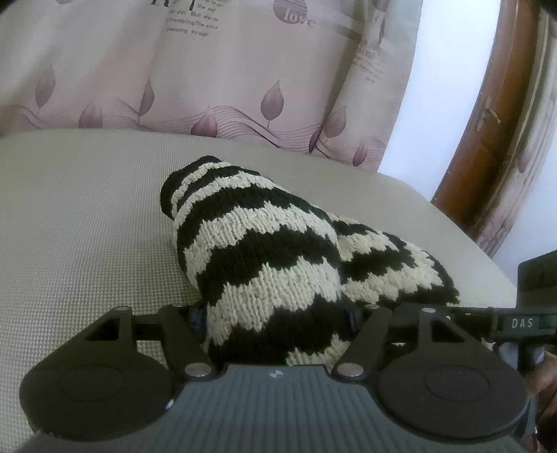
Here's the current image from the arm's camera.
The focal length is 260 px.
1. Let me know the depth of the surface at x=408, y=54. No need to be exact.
0.51 m
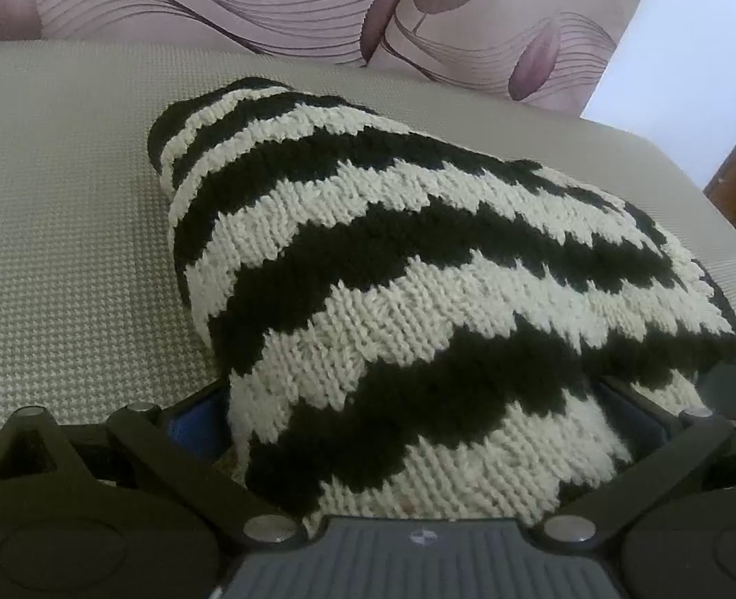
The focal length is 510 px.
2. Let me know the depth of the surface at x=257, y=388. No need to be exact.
0.11 m
